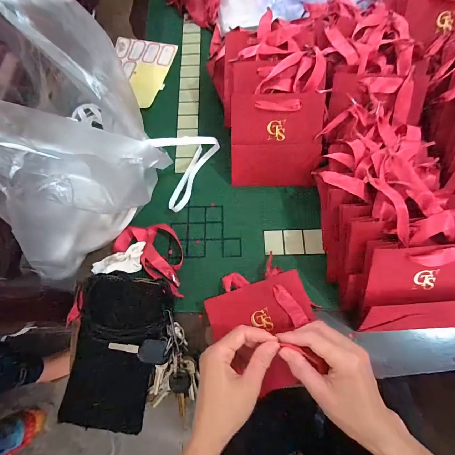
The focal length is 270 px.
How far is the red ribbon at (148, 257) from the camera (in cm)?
42.0
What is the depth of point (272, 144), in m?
0.42
